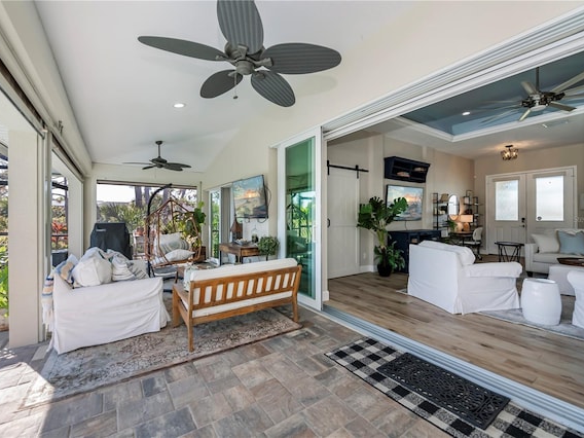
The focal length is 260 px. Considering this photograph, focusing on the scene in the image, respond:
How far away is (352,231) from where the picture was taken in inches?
222

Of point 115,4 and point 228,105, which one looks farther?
point 228,105

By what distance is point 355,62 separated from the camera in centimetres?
307

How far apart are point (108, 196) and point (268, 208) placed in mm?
5483

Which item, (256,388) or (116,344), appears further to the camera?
(116,344)

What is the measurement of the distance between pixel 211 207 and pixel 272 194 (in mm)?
3999

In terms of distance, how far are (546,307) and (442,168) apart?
5248 mm

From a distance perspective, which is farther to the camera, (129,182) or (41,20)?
(129,182)

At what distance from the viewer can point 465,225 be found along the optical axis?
8066 mm

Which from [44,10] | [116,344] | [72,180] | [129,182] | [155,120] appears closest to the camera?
[44,10]

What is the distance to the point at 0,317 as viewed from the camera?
2.83 meters

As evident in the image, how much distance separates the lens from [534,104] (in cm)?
383

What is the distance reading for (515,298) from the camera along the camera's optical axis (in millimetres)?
3628

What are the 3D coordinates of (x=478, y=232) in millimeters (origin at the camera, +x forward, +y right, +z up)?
(7285, 4992, -376)

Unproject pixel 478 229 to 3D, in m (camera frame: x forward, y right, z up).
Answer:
(7.28, 4.99, -0.29)

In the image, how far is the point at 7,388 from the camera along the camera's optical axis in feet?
6.38

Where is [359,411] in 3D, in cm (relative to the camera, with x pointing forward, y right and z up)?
(180, 45, -131)

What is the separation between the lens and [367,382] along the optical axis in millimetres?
2103

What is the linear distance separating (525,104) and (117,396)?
228 inches

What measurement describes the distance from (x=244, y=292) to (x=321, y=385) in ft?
4.00

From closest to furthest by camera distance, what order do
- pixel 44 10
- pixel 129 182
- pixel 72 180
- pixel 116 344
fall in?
pixel 44 10 → pixel 116 344 → pixel 72 180 → pixel 129 182

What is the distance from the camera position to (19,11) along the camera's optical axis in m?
1.60

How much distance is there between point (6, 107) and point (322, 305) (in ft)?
12.8
